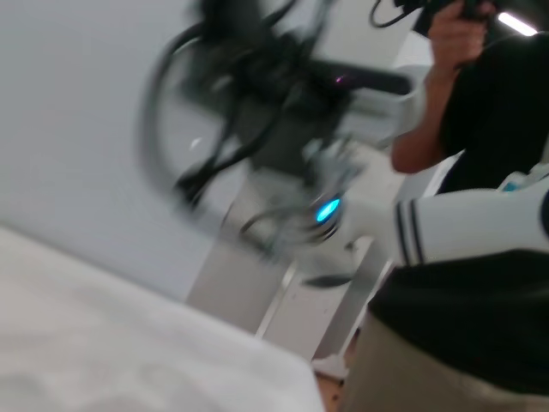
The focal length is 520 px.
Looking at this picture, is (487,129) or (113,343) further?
(487,129)

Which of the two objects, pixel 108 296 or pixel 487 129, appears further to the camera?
pixel 487 129

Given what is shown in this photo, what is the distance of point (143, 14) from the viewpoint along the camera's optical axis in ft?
2.072

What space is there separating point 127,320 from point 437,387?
18.68 inches

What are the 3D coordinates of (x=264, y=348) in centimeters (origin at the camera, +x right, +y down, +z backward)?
(-0.6, 18.8, -69.9)

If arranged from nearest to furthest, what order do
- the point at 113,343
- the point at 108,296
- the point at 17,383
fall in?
the point at 17,383, the point at 113,343, the point at 108,296

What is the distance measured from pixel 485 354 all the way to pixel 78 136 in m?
0.622

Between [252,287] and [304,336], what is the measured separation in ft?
0.850

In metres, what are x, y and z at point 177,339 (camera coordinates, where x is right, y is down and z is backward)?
(-0.107, 0.153, -0.610)

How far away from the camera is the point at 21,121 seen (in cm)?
63.9

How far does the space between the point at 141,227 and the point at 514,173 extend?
54.5 cm

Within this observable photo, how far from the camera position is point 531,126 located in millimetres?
765

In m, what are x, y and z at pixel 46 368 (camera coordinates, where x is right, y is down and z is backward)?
(-0.188, 0.136, -0.446)

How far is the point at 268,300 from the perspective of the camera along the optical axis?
5.023 feet

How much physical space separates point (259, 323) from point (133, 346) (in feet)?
3.362

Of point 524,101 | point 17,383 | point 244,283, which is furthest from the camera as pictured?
point 244,283

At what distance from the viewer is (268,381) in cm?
61.1

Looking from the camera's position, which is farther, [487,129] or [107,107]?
[487,129]

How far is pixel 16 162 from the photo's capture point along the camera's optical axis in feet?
2.135

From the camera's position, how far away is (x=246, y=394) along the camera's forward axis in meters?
0.557

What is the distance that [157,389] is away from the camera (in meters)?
0.493

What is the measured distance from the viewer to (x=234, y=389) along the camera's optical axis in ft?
1.826

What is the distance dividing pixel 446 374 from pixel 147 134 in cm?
54.8
